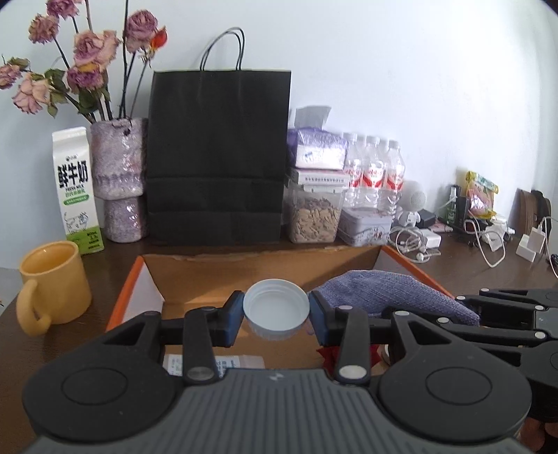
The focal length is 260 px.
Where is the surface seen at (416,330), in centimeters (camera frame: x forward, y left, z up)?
(8.4, -5.3, -3.7)

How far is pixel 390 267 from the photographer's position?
33.3 cm

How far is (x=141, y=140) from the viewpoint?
405 mm

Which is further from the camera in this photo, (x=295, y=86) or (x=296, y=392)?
(x=295, y=86)

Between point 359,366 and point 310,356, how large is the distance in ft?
0.68

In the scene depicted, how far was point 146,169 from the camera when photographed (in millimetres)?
429

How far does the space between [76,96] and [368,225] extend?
0.63m

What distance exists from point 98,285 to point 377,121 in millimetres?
662

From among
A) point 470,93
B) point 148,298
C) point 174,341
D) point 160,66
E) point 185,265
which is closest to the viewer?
point 174,341

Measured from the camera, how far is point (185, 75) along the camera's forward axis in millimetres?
375

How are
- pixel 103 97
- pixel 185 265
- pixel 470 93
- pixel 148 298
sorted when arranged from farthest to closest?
1. pixel 470 93
2. pixel 103 97
3. pixel 185 265
4. pixel 148 298

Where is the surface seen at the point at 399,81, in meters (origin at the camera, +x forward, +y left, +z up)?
(0.525, -0.309, 0.384)

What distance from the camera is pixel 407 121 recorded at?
569 mm

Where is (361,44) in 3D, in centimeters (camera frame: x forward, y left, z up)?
(47.7, -20.1, 44.9)

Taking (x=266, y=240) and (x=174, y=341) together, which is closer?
(x=174, y=341)

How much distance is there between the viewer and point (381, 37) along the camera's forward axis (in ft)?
1.55

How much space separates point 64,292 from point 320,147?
44.1 cm

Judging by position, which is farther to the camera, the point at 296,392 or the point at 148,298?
the point at 148,298

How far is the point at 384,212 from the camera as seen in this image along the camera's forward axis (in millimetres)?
539

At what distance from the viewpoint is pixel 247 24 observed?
42.6cm

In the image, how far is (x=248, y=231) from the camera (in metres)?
0.48

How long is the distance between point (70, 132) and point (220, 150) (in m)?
0.29

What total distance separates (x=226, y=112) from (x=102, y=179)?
9.98 inches
